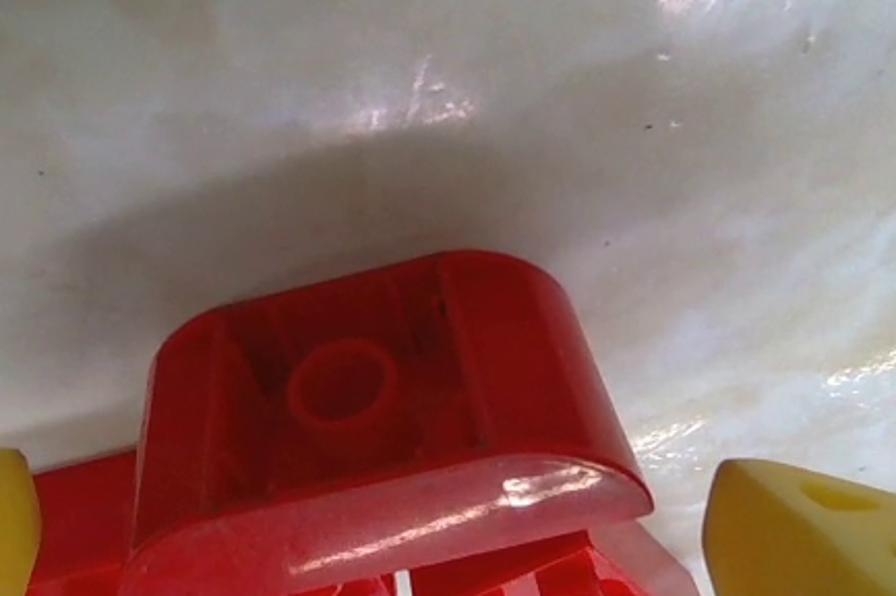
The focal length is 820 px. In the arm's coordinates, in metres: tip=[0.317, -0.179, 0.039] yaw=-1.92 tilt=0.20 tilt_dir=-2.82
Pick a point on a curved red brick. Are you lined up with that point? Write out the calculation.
Curved red brick: at (379, 410)
Going straight down, the gripper lands at: (372, 496)
Error right in the picture ≈ 0.001 m
Error up in the picture ≈ 0.013 m
Picture right, in the arm's axes = (cos(yaw), sin(yaw)) = (cos(-1.92), sin(-1.92)) = (-0.342, -0.940)
Picture up, in the arm's axes = (-sin(yaw), cos(yaw)) = (0.940, -0.342)
Move = error right · picture right + error up · picture up = 0.001 · (-0.342, -0.940) + 0.013 · (0.940, -0.342) = (0.012, -0.005) m
Goal = tip + move = (0.317, -0.179) + (0.012, -0.005) = (0.329, -0.184) m
Length of the move = √(0.012² + (-0.005)²) = 0.013 m
Lined up (within 0.02 m)? 0.013 < 0.02, so yes
